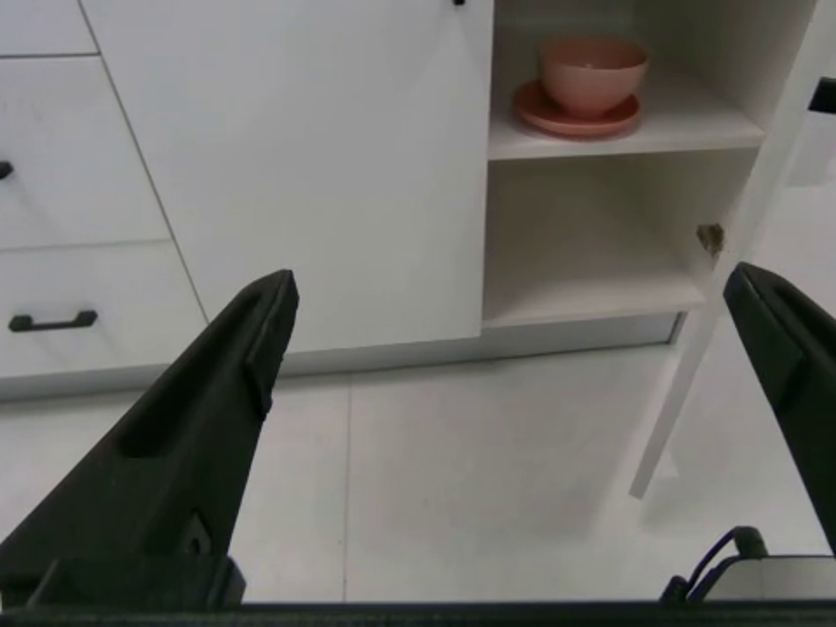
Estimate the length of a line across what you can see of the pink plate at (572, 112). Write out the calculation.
Physical size ~ 16.0 cm
Opposite edges: (512, 103), (635, 123)
Apparent size = sqrt((635 - 512)**2 + (123 - 103)**2) = 125 px
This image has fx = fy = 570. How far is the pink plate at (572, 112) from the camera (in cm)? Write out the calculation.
Distance from the camera = focal length * physical size / apparent size = 570 * 16.0 / 125 = 73.0 cm
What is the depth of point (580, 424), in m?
0.854
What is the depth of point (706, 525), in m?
0.751
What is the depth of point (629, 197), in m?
1.024
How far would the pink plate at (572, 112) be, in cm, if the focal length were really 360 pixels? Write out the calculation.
Distance from the camera = focal length * physical size / apparent size = 360 * 16.0 / 125 = 46.1 cm
